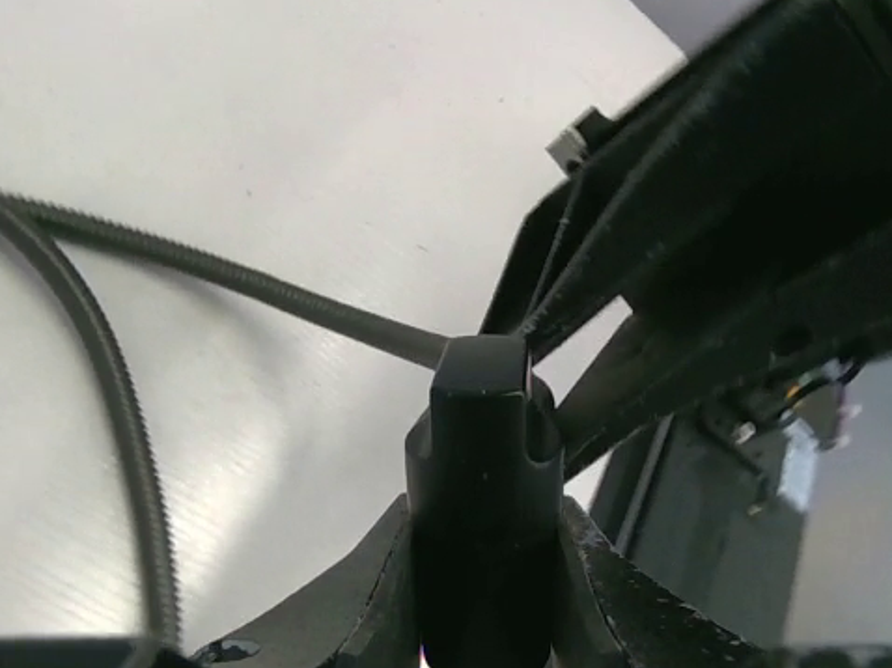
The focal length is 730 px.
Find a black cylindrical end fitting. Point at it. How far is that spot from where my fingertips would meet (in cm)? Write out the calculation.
Where the fingertips would meet: pixel (489, 512), depth ≈ 14.9 cm
Black cylindrical end fitting: pixel (486, 448), depth ≈ 10.7 cm
Ahead = object depth - fingertip depth = 10.7 - 14.9 = -4.2 cm
Right of the fingertips ≈ 0.0 cm
Down from the fingertips ≈ -1.4 cm
Total distance = √(ahead² + right² + down²) = √((-4.2)² + 0.0² + (-1.4)²) = 4.4 cm
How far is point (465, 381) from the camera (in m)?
0.11
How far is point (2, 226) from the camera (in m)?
0.31
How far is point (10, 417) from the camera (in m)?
0.30
